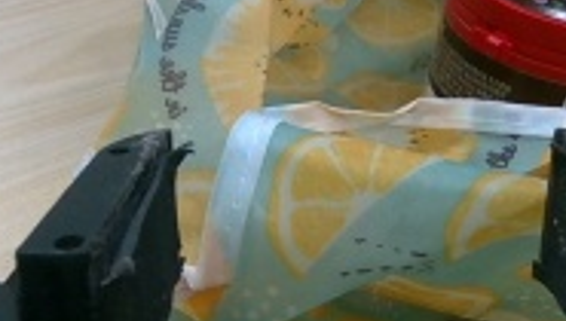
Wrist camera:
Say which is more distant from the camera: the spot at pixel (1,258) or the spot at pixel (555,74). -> the spot at pixel (1,258)
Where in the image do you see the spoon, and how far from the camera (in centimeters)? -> I'd need a view that shows the spoon, and this one doesn't.
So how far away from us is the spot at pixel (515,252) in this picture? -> approximately 11 cm
